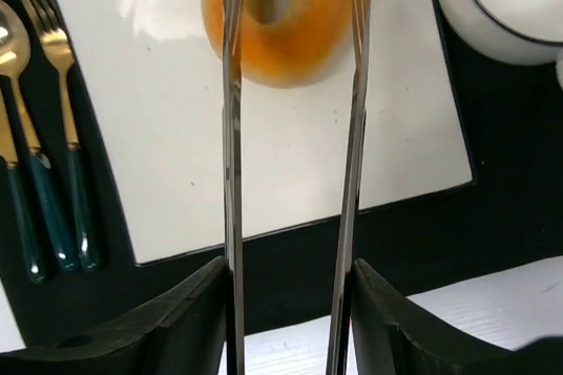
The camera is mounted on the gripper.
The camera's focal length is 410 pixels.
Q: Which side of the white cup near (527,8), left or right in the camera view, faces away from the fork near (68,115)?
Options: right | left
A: right
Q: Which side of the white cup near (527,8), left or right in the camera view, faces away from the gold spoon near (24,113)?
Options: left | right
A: right
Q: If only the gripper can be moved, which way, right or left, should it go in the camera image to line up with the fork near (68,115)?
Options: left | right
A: left
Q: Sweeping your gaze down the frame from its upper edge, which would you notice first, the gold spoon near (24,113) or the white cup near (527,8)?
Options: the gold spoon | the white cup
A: the white cup
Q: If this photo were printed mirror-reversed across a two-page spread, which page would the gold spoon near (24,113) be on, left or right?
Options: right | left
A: right
